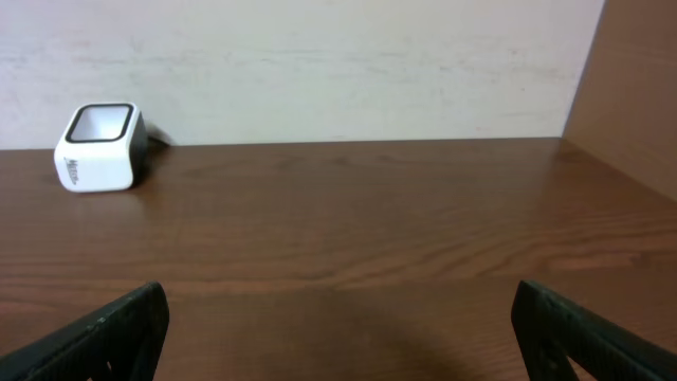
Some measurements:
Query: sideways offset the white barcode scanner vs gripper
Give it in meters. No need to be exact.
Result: 0.29m to the left
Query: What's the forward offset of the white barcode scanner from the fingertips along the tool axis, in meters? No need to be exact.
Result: 0.33m
